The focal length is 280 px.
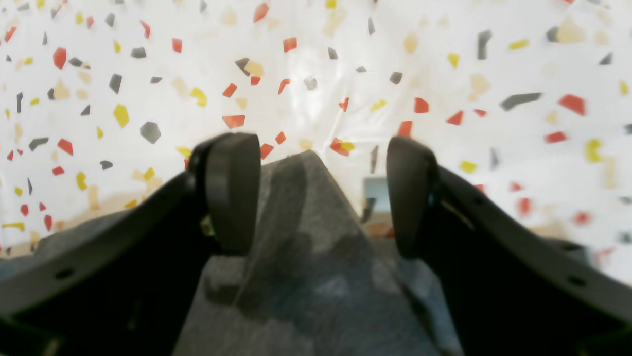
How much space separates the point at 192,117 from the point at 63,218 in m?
0.12

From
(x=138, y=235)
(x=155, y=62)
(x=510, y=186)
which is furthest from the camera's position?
(x=155, y=62)

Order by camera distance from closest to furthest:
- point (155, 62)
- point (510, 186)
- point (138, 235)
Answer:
point (138, 235) < point (510, 186) < point (155, 62)

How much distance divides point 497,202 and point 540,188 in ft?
0.07

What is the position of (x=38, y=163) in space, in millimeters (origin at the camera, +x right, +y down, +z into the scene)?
(-198, -11, 202)

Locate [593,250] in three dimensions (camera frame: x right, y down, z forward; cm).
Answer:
(14.4, 3.7, 14.2)

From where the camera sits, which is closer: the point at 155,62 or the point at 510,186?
the point at 510,186

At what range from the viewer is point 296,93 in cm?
16.8

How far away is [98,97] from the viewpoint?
7.50 inches

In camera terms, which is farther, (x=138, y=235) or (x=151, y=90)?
(x=151, y=90)

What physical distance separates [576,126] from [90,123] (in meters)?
0.29

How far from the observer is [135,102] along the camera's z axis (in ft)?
0.61

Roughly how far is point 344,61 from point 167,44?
11.3cm

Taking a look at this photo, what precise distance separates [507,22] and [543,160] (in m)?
0.07

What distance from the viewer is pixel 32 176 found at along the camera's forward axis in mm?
204

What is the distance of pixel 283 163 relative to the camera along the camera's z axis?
164 millimetres

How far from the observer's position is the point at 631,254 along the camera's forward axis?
5.48 inches

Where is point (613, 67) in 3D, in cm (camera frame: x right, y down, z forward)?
(15.1, -5.6, 13.8)

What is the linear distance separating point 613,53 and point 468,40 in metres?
0.07

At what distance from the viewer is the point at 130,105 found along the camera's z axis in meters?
0.19

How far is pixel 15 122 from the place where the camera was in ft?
0.67

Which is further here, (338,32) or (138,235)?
(338,32)

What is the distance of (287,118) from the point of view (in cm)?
16.9
